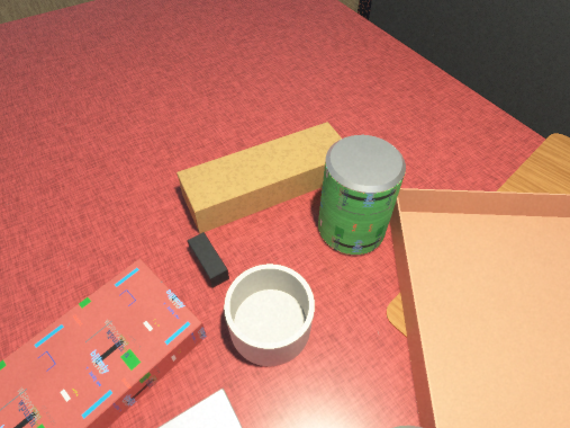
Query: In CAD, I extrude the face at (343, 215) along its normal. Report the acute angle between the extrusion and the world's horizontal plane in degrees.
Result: 0
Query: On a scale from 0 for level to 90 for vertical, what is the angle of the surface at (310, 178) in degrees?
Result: 90
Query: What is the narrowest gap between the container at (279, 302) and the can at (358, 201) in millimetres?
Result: 66
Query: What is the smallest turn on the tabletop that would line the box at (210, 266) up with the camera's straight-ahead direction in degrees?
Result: 34
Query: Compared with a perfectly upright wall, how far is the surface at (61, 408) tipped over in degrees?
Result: 90
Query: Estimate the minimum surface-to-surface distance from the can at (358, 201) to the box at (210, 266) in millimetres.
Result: 108
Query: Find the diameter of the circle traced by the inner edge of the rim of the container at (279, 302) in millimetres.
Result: 69
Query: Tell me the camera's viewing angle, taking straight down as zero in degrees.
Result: 37
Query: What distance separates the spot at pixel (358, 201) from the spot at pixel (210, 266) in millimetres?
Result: 158
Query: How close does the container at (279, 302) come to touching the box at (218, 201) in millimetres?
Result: 88
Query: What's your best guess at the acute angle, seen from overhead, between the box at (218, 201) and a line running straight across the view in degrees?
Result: 26
